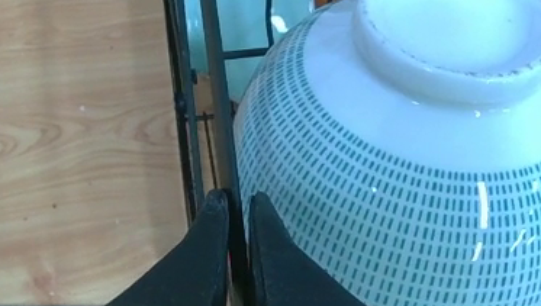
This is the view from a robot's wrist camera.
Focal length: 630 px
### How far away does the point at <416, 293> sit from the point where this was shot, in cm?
The distance from the camera to the point at <416, 293> is 14.7 centimetres.

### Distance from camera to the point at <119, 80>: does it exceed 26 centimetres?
Yes

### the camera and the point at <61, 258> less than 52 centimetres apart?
Yes

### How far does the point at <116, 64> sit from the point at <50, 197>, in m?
Measured point to point, the point at <50, 197> and the point at <116, 64> are 0.098 metres apart.

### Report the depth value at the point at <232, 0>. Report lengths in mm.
Relative to the camera, the point at <232, 0> sits at a depth of 314 millimetres.

